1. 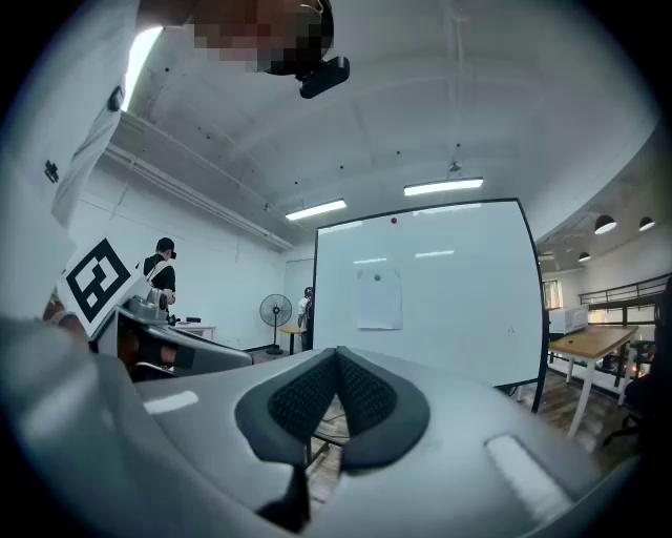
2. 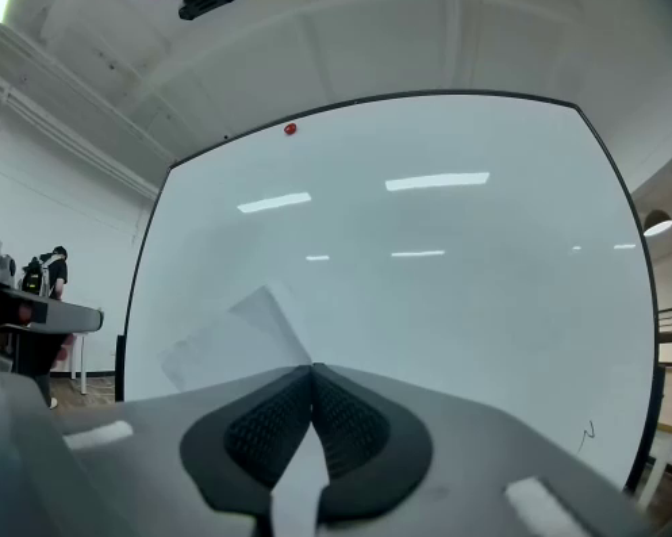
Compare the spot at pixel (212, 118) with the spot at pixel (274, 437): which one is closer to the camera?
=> the spot at pixel (274, 437)
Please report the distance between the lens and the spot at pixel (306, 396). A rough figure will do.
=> 0.1 m
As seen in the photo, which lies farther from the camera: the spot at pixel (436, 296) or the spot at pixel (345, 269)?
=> the spot at pixel (345, 269)
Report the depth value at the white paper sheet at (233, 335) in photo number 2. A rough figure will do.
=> 0.3 m
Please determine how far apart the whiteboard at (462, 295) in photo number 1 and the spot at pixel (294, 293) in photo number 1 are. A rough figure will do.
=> 3.6 m
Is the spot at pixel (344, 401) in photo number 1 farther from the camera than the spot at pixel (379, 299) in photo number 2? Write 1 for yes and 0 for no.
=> 0
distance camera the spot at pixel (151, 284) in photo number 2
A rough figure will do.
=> 0.4 m
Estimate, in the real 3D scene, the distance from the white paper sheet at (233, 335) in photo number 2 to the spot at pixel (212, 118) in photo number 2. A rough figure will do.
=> 3.2 m
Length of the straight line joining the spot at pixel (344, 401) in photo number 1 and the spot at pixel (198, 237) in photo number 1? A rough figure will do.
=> 3.5 m
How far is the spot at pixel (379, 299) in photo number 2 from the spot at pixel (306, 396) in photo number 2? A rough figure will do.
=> 0.2 m
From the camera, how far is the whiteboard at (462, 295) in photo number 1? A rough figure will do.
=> 0.6 m
